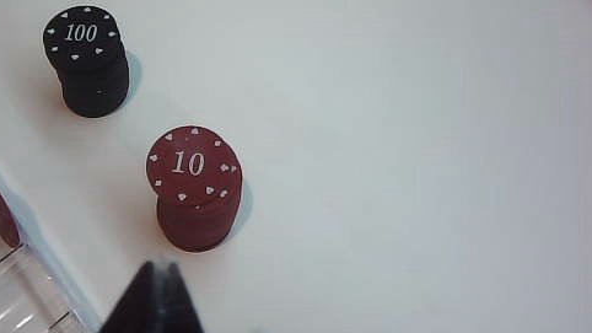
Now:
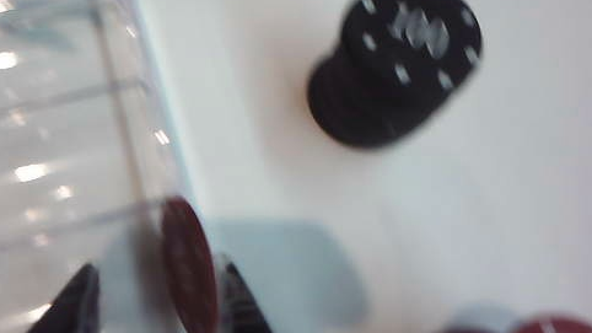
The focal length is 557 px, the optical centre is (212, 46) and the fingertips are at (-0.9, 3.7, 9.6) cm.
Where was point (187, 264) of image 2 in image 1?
out of view
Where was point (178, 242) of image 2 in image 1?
out of view
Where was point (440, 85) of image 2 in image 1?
[96, 53]
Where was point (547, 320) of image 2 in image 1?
[168, 132]
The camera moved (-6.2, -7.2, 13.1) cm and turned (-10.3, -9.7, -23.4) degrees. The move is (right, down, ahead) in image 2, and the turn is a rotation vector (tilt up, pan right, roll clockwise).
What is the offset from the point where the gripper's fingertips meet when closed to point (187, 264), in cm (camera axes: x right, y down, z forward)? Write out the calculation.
Same point in image 1: out of view, so can't triangulate
Depth by eye ≈ 15.7 cm
Right of the camera = (x - centre x) · depth / focal length = (187 - 212) · 15.7 / 557 = -0.7 cm
Down from the camera = (y - centre y) · depth / focal length = (264 - 46) · 15.7 / 557 = 6.1 cm
From the fingertips = (right, down, depth) - fingertips = (-0.7, 6.1, 15.7) - (-0.9, 3.7, 9.6) = (0.2, 2.4, 6.1) cm
Between the fingers? no
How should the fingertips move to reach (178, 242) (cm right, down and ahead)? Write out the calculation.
Same point in image 1: out of view, so can't triangulate
Depth by eye ≈ 16.1 cm
Right of the camera = (x - centre x) · depth / focal length = (178 - 212) · 16.1 / 557 = -1.0 cm
Down from the camera = (y - centre y) · depth / focal length = (242 - 46) · 16.1 / 557 = 5.7 cm
From the fingertips = (right, down, depth) - fingertips = (-1.0, 5.7, 16.1) - (-0.9, 3.7, 9.6) = (-0.1, 2.0, 6.5) cm
Between the fingers? no
